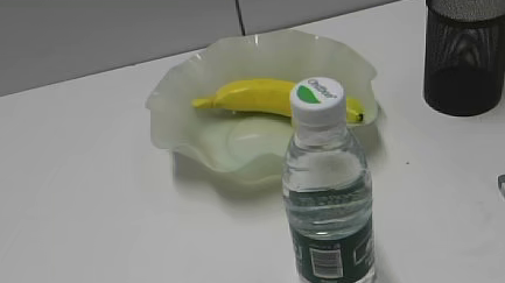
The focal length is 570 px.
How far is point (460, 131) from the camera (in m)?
0.550
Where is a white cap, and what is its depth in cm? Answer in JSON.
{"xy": [318, 97], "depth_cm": 31.2}
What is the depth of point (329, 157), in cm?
32.8
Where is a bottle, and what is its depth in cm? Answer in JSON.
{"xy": [325, 172], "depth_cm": 33.3}
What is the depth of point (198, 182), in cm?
53.2
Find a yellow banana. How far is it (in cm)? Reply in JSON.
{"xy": [249, 96], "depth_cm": 56.5}
